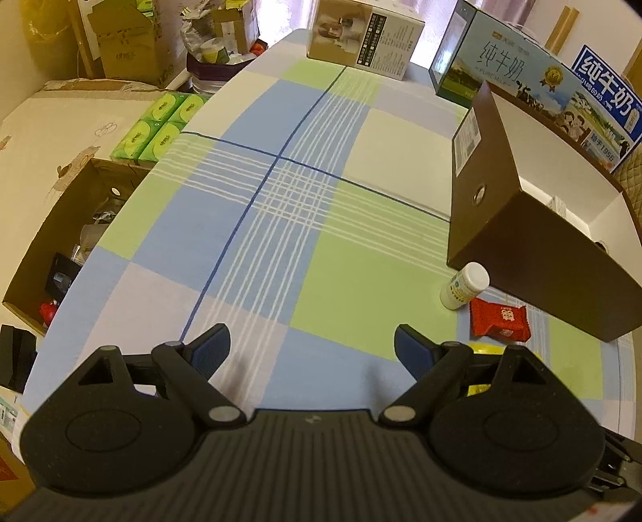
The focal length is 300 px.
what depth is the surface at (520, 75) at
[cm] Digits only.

38.2

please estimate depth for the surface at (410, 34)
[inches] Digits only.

15.3

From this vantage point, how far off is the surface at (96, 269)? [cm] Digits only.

21.5

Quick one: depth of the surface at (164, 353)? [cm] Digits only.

8.8

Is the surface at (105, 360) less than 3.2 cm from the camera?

no

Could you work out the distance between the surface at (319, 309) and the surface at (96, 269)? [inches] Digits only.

7.9

